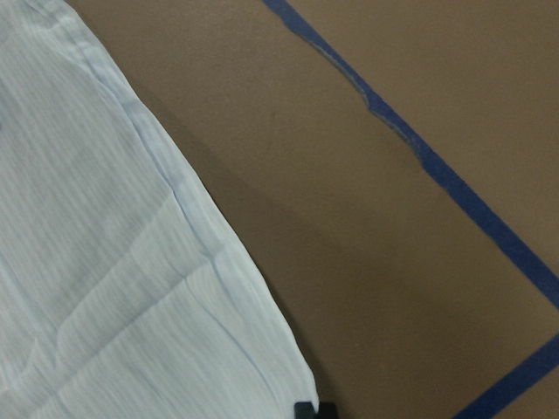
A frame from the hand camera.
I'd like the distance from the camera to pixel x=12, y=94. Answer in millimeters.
That's 258 mm.
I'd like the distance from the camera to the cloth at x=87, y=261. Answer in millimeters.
That's 233 mm.
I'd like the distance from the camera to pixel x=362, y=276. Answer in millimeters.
That's 203 mm.
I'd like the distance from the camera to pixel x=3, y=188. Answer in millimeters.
That's 251 mm.
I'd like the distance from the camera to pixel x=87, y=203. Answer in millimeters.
That's 237 mm.
